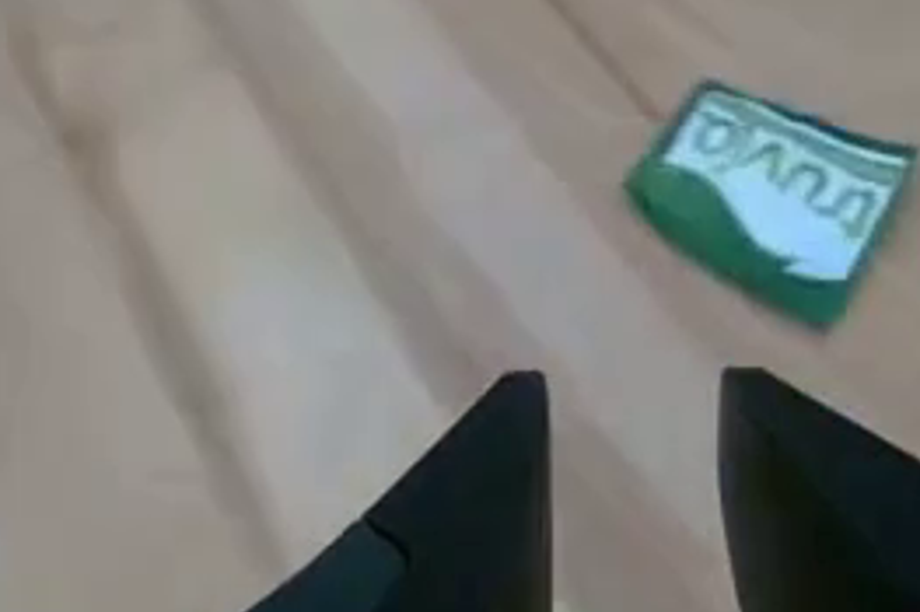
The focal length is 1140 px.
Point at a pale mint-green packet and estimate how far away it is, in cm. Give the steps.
Pixel: (764, 190)
Edge pixels: (661, 137), (876, 245)
Size in pixels = √((876 - 661)² + (245 - 137)²) = 241 px
Actual size ≈ 4.9 cm
Depth = focal length × actual size / size in pixels = 1140 × 4.9 / 241 = 23.2 cm
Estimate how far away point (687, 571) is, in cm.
19.8
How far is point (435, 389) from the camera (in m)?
0.229
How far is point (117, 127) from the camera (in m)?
0.293
